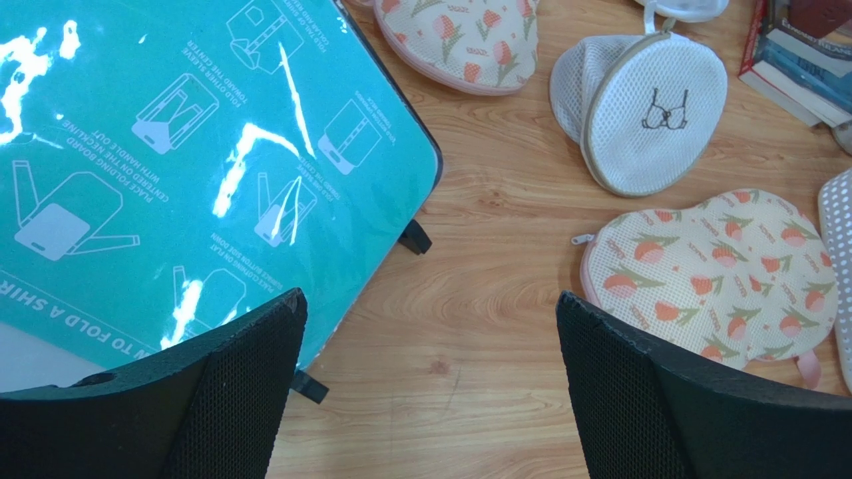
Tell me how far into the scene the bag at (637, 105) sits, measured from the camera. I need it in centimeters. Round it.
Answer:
41 centimeters
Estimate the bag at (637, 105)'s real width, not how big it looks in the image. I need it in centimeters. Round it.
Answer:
15 centimeters
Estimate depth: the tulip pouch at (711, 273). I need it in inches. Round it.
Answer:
16 inches
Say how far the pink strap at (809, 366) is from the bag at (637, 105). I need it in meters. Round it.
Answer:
0.34 meters
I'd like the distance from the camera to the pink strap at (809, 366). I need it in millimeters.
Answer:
461 millimeters
